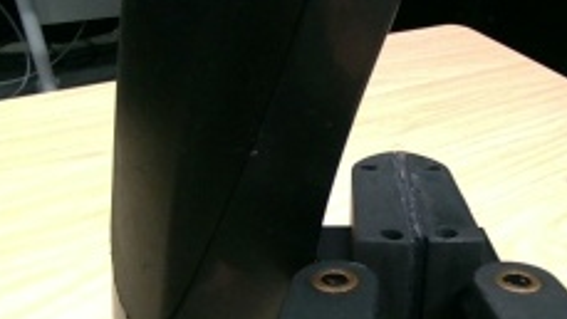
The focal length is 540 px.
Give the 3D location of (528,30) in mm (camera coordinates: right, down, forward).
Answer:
(567, -300, 1201)

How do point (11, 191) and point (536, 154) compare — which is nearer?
point (11, 191)

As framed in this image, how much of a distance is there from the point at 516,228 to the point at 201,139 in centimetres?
32.2

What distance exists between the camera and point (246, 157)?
0.079 metres

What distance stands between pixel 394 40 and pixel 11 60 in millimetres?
1621

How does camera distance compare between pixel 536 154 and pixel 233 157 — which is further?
pixel 536 154

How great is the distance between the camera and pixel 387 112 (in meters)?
0.478

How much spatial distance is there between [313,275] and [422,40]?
58.9cm

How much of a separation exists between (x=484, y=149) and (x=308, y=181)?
38.3 cm

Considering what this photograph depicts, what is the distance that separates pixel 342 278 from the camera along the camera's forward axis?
77mm

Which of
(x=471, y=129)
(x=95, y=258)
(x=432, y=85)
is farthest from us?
(x=432, y=85)

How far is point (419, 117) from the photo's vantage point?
1.553ft

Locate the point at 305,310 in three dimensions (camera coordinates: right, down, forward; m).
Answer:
(0.003, 0.020, 0.069)

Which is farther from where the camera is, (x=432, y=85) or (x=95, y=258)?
(x=432, y=85)

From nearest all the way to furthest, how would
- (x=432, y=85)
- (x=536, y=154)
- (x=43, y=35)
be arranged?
(x=536, y=154), (x=432, y=85), (x=43, y=35)

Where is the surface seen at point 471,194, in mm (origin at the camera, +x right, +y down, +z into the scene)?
(138, 25, 379)

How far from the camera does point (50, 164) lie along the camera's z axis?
40.9 centimetres

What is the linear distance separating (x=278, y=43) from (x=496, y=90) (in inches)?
19.58

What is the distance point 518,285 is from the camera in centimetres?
7.2

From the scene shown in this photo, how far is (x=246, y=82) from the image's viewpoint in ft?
0.246

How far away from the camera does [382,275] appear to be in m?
0.082

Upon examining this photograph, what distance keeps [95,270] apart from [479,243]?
0.927 feet

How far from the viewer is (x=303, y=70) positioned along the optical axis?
7.5 cm
